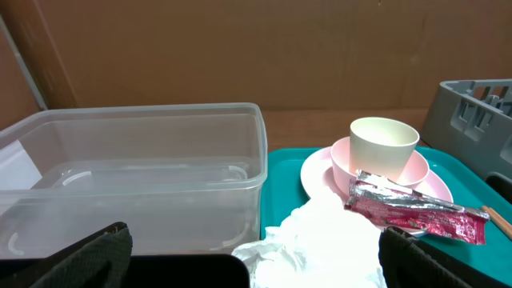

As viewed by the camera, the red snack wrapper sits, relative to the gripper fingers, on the right.
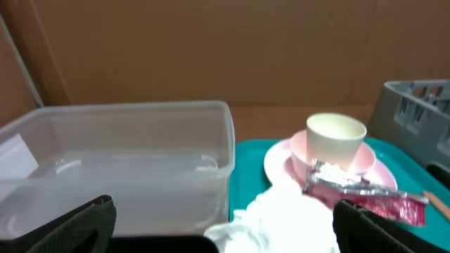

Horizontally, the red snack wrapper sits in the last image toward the right.
